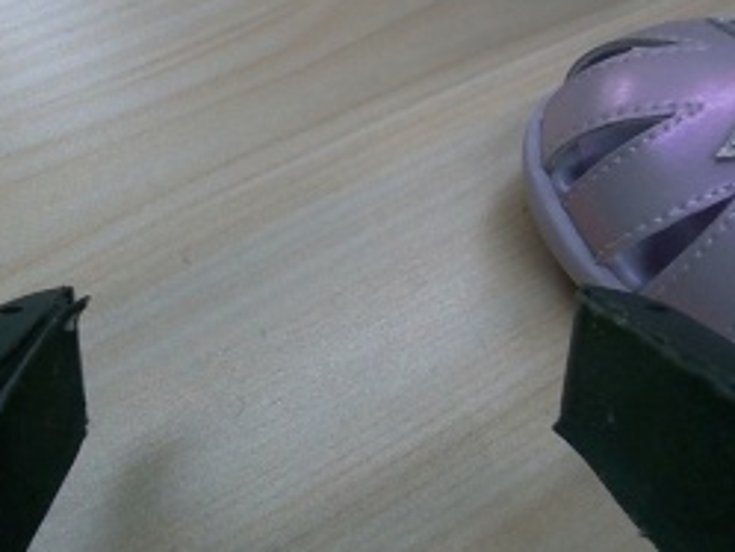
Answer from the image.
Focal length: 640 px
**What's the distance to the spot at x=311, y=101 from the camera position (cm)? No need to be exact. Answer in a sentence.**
The spot at x=311, y=101 lies at roughly 16 cm from the camera.

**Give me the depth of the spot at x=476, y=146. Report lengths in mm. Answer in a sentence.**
Seen from the camera, the spot at x=476, y=146 lies at a depth of 162 mm.

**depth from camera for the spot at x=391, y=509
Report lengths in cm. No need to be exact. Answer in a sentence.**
Along the camera's viewing axis, the spot at x=391, y=509 is 12 cm out.

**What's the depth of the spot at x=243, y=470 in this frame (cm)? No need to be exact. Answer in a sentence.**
The estimated depth of the spot at x=243, y=470 from the camera is 12 cm.

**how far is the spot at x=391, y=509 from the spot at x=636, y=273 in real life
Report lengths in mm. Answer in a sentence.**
The straight-line distance between the spot at x=636, y=273 and the spot at x=391, y=509 is 74 mm.

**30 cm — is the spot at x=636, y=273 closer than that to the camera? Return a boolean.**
true

